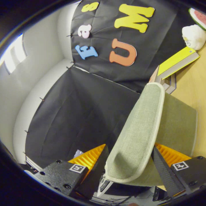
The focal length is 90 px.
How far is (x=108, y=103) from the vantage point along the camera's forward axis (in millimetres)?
1085

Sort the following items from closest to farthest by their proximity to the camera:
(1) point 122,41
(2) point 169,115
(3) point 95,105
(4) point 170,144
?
(4) point 170,144 < (2) point 169,115 < (1) point 122,41 < (3) point 95,105

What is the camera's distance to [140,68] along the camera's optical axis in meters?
0.821

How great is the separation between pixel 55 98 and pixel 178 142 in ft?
4.758

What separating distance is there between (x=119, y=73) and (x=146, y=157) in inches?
43.69

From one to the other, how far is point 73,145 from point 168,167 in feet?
3.733

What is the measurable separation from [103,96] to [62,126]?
0.689 m

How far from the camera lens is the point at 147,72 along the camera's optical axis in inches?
31.70

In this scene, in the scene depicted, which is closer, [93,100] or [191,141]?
[191,141]

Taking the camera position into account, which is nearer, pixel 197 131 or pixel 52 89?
pixel 197 131

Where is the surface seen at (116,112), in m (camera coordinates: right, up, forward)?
(0.147, -0.123, 1.022)

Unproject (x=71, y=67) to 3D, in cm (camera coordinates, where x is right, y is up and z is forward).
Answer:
(-64.2, 74.6, 153.1)

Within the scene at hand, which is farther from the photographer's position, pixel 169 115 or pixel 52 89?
pixel 52 89

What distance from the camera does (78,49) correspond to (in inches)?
45.04

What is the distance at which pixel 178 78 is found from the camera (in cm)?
38.9

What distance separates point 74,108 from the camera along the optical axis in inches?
45.32

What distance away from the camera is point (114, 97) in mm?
1095

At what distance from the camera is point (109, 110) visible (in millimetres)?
1046

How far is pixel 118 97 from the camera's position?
3.569 feet

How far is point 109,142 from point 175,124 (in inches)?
35.52

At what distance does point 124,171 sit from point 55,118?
1265mm

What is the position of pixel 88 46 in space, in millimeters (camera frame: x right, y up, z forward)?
(-258, 843, 986)

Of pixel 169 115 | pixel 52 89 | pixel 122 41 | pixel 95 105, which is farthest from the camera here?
pixel 52 89
